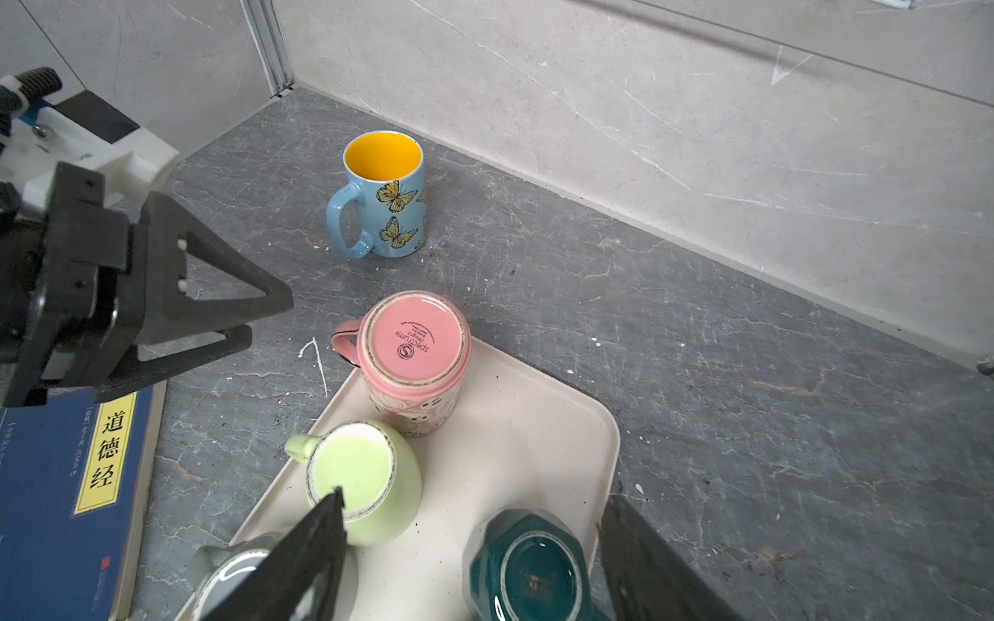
> Should a hand pushing the pink mug seen at (414, 349) toward the gripper rest on its left side, camera's view?
1: no
2: yes
2
> Someone named the side of the dark teal mug seen at (529, 570) that the light green mug seen at (357, 473) is on and got it wrong. Which side did they name, left or right?
1: left
2: right
2
> Turned a quarter turn counterclockwise, would the light green mug seen at (357, 473) sit above the dark teal mug seen at (529, 570) in the picture?
1: yes
2: no
2
> Moving straight at a fixed speed, which of the blue butterfly mug seen at (384, 194) or the light green mug seen at (357, 473) would take the camera more seconds to touch?
1: the light green mug
2: the blue butterfly mug
2
